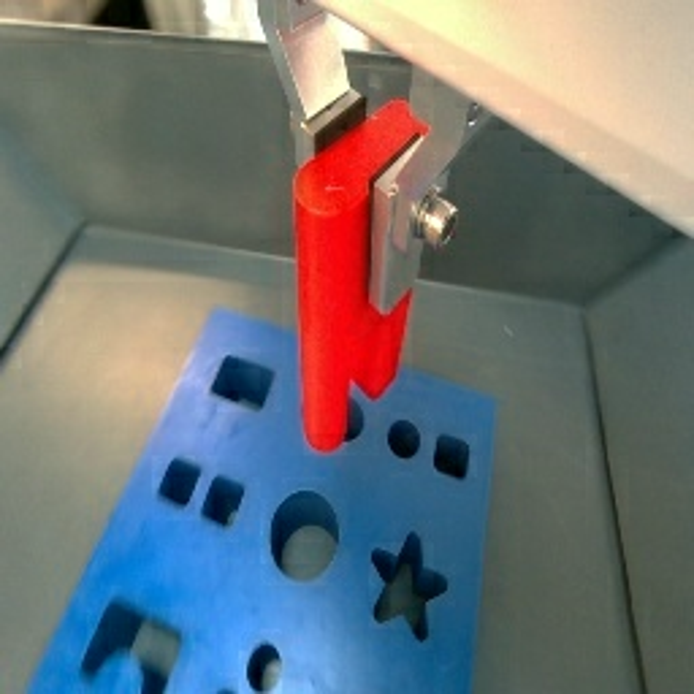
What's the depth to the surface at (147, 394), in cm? 37.0 cm
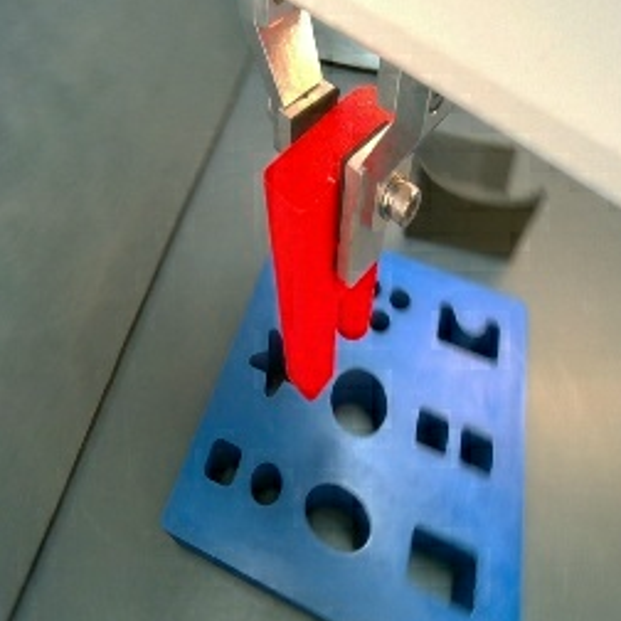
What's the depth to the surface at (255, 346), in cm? 31.2 cm
